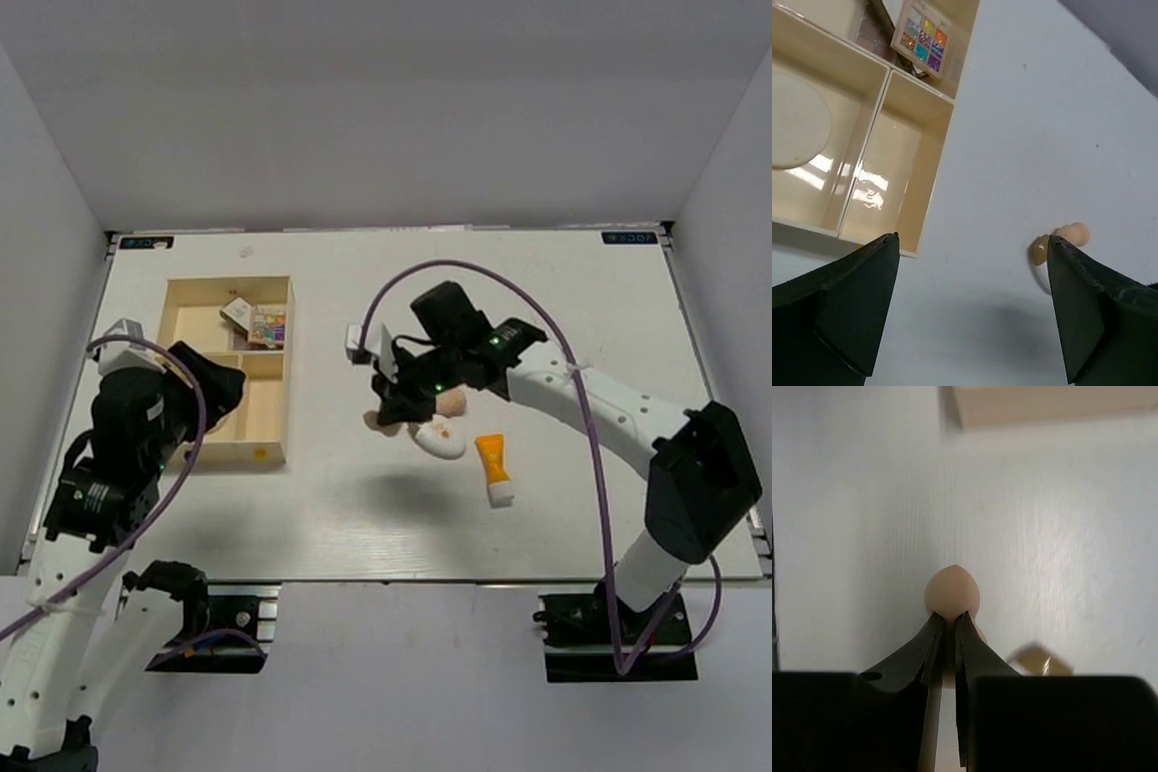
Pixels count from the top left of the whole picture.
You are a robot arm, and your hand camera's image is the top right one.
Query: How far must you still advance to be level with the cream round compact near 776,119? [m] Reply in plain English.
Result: The axial distance from the jaws to the cream round compact near 776,119 is 0.168 m.
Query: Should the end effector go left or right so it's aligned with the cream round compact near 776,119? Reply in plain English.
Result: With respect to the fingers, the cream round compact near 776,119 is located on the left.
